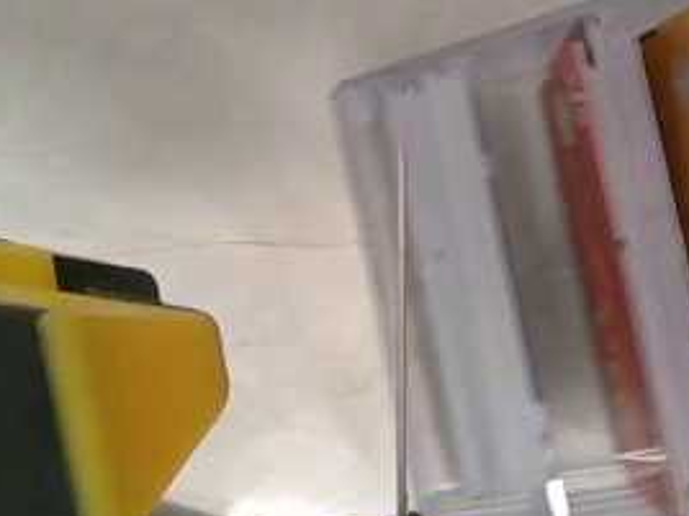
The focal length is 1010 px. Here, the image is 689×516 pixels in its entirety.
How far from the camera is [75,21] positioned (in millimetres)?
304

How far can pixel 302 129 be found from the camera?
0.274 meters

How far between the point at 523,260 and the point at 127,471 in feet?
0.452

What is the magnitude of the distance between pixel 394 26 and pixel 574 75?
0.293 feet

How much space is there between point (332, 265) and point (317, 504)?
0.066 meters

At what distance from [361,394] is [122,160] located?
9.9cm

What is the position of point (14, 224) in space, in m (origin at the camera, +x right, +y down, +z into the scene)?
(-0.103, -0.011, 0.319)

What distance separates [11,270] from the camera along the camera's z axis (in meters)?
0.201

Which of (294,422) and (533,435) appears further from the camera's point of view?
(294,422)

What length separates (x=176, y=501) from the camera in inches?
11.82

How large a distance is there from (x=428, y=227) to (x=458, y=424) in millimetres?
39

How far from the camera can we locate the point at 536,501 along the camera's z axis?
20.2 cm

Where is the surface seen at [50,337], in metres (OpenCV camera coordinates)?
(-0.037, 0.010, 0.130)

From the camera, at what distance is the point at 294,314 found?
0.280 meters

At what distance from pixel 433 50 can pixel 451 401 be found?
0.100 metres

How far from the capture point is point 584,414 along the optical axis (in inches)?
9.75

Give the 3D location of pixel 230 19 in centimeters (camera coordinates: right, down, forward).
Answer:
(-3.2, -6.7, 28.1)

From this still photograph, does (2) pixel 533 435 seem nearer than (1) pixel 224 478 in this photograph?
Yes

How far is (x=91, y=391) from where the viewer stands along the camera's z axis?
133 millimetres

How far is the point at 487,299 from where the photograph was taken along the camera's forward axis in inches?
7.75
